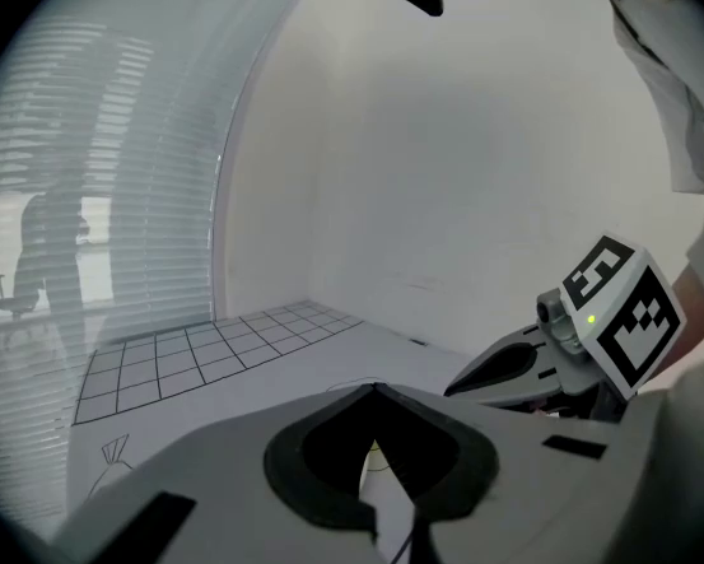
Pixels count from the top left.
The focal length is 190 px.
Operator: What's the depth to the spot at (299, 390)? No need to be exact. Tell me briefly.
Robot: It's 25 cm away.
Operator: Please compute the straight-line distance between the spot at (299, 390) and the spot at (475, 340). No need to be exact. Tell me briefly.
Robot: My estimate is 36 cm.
Operator: How far back from the lens is the spot at (293, 255)? No need to be exact. Tell me briefly.
Robot: Approximately 57 cm.
Operator: how far away is the spot at (460, 288) from the camera in this shot
No need to be exact. Tell me briefly.
Robot: 37 cm or so.
Operator: The spot at (475, 340) or the spot at (371, 115): which one is farther away from the camera? Tell me briefly.
Robot: The spot at (371, 115) is further.
Operator: Find the distance between the spot at (460, 288) and the spot at (414, 372). No need to be exact. Tell me briefly.
Robot: Just about 20 cm.
